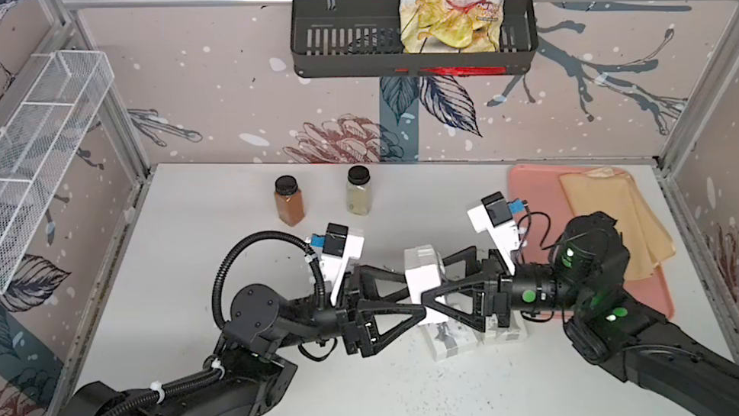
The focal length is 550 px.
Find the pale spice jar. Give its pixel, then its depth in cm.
(358, 188), 108.7 cm
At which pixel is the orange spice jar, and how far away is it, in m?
(291, 205), 1.095 m
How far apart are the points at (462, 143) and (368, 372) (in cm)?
57.0
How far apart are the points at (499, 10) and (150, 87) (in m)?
0.70
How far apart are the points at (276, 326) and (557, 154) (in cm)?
87.3
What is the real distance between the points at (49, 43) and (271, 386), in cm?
70.4
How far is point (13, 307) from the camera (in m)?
0.86
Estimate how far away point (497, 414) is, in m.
0.88
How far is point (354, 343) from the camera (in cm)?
65.2
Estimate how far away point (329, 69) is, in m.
0.93
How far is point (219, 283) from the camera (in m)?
0.59
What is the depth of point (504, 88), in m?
1.14
